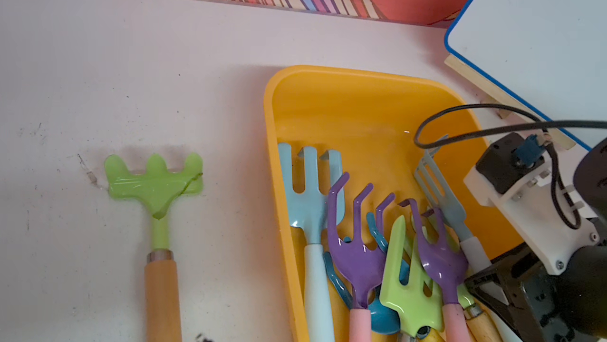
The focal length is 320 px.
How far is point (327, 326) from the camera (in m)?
0.255
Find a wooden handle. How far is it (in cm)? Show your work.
Location: (163, 314)
Opposite edges: (146, 325), (180, 323)
Size in the image = √((180 - 146)² + (325 - 323)²) = 34 px
Physical size ≈ 2.3 cm
Depth = focal length · physical size / size in the image = 320 · 2.3 / 34 = 21.6 cm
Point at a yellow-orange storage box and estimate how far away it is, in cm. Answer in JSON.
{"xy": [359, 107], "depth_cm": 36.1}
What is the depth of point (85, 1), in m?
0.343
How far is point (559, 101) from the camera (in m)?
0.451
